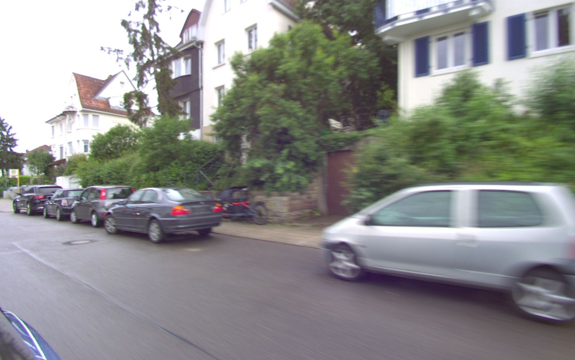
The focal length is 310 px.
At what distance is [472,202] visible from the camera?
370cm

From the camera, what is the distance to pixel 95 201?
11.4 m

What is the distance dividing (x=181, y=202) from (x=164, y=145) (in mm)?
8302

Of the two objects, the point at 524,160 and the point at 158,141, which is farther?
the point at 158,141

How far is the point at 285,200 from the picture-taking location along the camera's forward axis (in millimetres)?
10249

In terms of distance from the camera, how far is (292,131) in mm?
10856

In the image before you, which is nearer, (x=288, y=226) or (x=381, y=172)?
(x=381, y=172)

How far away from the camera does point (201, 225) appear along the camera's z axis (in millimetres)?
8002

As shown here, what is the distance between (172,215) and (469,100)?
835cm

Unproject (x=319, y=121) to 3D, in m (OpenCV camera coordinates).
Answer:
(1.37, -2.43, 13.48)

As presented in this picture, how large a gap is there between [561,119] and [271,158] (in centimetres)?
778

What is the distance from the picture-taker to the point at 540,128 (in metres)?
7.20

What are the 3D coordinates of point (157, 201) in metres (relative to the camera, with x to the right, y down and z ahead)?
(-3.37, 0.54, 8.04)

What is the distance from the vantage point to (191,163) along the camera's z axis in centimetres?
1622

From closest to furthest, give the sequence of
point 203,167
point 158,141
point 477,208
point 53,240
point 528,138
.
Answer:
1. point 477,208
2. point 528,138
3. point 53,240
4. point 158,141
5. point 203,167

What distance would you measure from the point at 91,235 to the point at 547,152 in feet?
39.2

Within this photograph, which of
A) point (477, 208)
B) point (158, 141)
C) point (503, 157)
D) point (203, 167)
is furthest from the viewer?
point (203, 167)

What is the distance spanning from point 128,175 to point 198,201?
11.8 m

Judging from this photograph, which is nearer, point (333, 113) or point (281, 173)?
point (281, 173)

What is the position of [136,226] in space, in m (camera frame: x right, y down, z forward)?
(-4.17, 1.24, 8.56)

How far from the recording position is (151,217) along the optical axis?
27.2 feet

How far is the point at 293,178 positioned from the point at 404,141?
398 centimetres

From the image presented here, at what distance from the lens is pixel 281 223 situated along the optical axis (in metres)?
10.2
